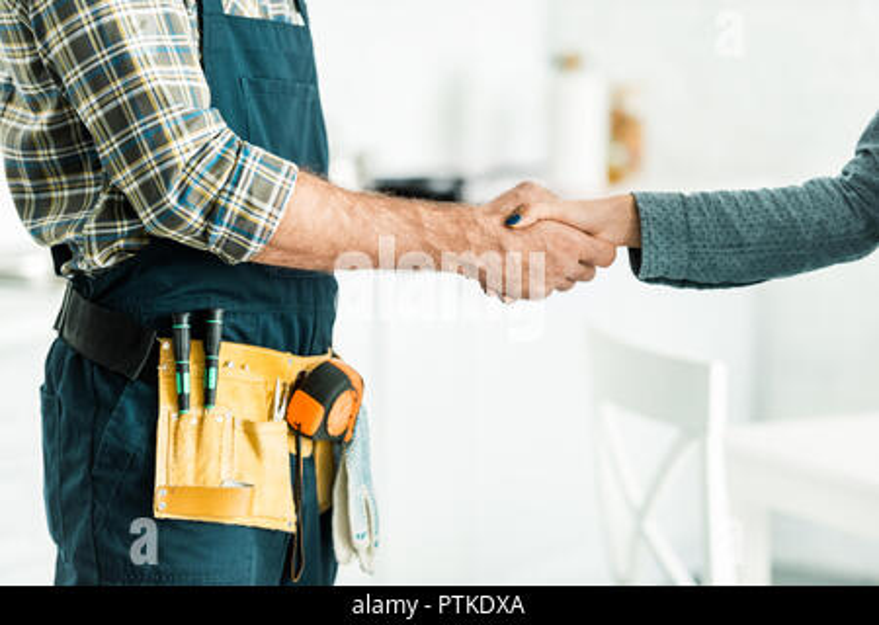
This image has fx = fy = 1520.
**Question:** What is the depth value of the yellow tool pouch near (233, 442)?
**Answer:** 182.3 cm

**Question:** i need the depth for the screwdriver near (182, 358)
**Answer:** 177.9 cm

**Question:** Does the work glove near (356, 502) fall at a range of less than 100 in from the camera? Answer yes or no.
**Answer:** Yes

